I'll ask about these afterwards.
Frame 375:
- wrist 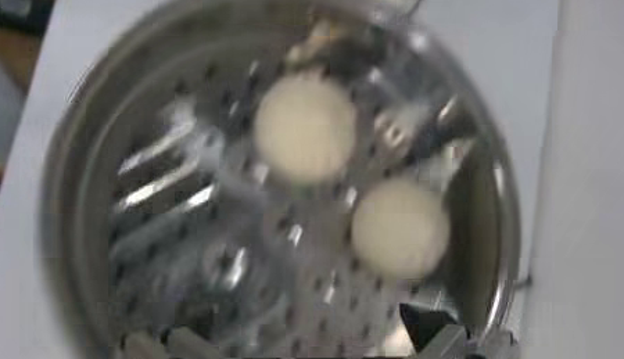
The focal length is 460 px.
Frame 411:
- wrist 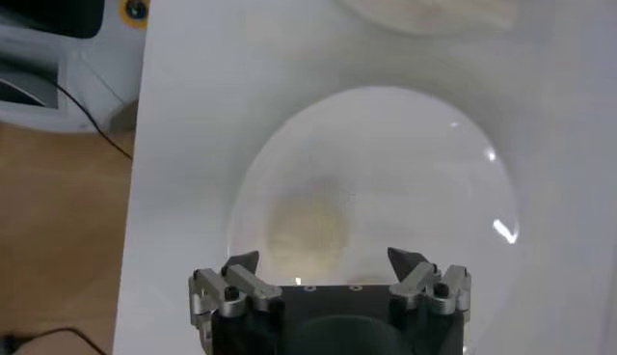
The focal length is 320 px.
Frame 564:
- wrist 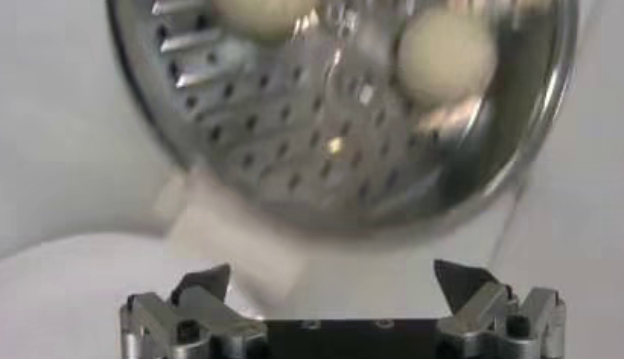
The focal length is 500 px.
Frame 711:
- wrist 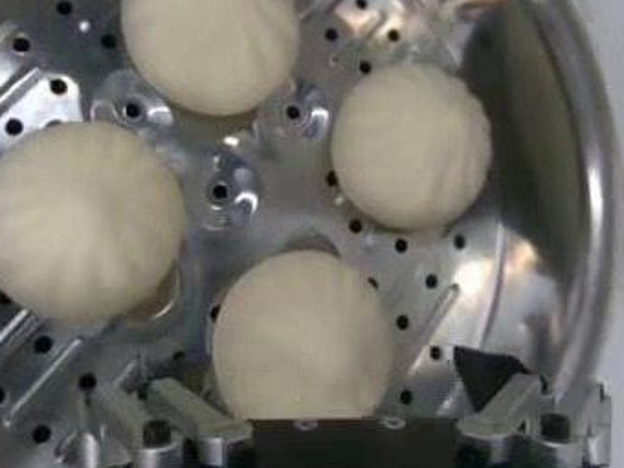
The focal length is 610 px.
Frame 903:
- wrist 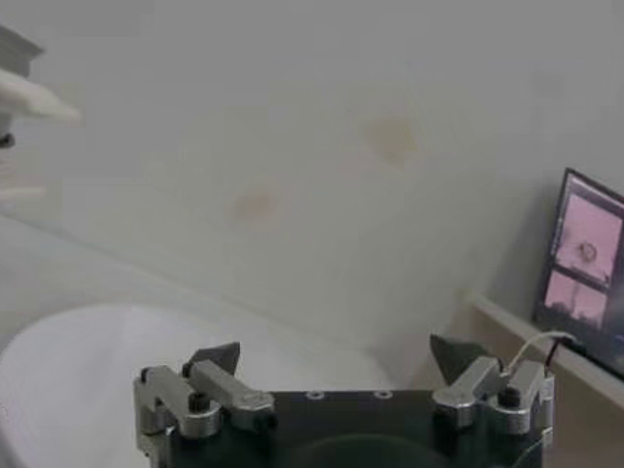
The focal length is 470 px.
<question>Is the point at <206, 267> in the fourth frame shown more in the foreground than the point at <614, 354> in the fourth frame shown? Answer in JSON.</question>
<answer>{"answer": true}</answer>
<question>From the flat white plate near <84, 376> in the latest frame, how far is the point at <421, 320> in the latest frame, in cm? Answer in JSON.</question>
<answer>{"answer_cm": 54.7}</answer>
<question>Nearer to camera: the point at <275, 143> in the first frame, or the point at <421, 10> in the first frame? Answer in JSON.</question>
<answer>{"answer": "point at <275, 143> in the first frame"}</answer>
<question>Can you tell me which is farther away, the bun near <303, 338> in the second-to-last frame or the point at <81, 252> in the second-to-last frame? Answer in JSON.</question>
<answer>{"answer": "bun near <303, 338> in the second-to-last frame"}</answer>
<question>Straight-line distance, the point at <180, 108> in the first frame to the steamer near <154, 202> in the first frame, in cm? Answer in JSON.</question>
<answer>{"answer_cm": 7.2}</answer>
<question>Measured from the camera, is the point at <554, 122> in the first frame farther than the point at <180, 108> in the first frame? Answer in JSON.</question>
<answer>{"answer": true}</answer>
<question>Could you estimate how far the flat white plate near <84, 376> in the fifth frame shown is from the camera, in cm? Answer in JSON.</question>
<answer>{"answer_cm": 35.6}</answer>
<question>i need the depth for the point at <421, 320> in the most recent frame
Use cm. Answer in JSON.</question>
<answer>{"answer_cm": 77.2}</answer>
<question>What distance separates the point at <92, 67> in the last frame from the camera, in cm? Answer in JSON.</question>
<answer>{"answer_cm": 63.7}</answer>
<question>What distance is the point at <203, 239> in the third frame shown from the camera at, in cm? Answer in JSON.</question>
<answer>{"answer_cm": 27.4}</answer>
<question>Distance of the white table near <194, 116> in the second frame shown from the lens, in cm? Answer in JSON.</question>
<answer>{"answer_cm": 30.7}</answer>
